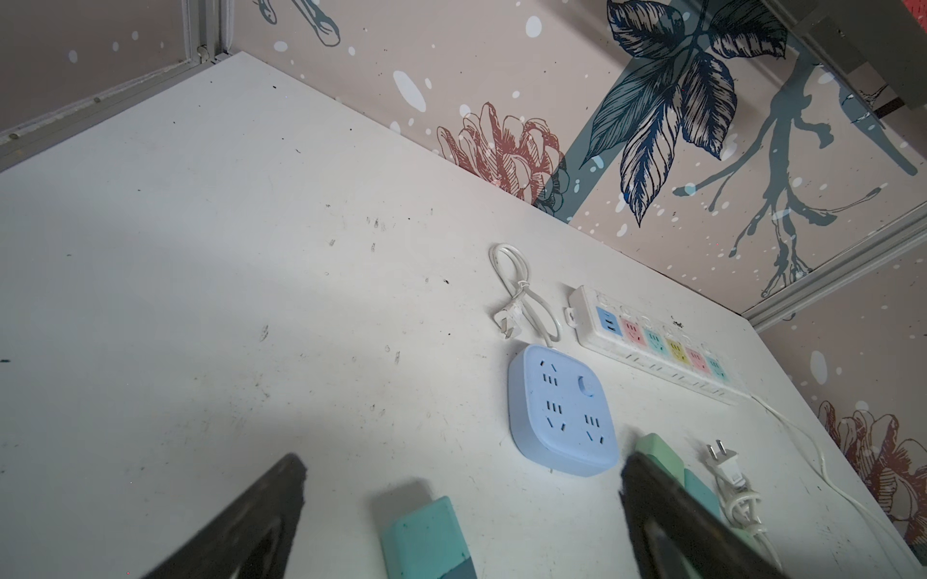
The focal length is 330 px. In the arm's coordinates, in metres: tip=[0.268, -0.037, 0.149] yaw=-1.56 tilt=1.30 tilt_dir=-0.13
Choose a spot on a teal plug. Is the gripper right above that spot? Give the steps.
Teal plug: at (426, 536)
Going straight down, the gripper lands at: (341, 552)
Offset right in the picture ≈ 0.039 m
Offset up in the picture ≈ 0.006 m
Picture right, in the arm's axes = (cos(yaw), sin(yaw)) = (cos(-1.56), sin(-1.56)) = (0.011, -1.000)
Picture up, in the arm's axes = (-sin(yaw), cos(yaw)) = (1.000, 0.011)
Move = offset right × picture right + offset up × picture up = 0.039 × (0.011, -1.000) + 0.006 × (1.000, 0.011) = (0.006, -0.039) m
Goal = tip + move = (0.268, -0.037) + (0.006, -0.039) = (0.274, -0.076) m
Distance to move = √(0.006² + (-0.039)²) = 0.039 m
Lined up (within 0.02 m)? 0.039 ≥ 0.02, so no
